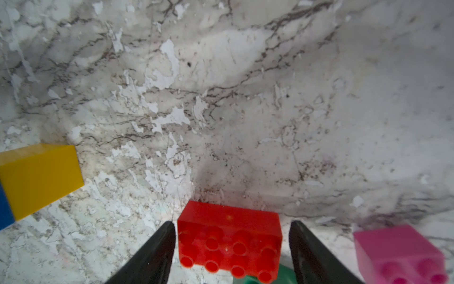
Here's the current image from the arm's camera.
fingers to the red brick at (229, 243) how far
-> 0.6 centimetres.
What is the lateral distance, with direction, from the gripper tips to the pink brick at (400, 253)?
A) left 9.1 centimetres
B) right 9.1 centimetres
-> B
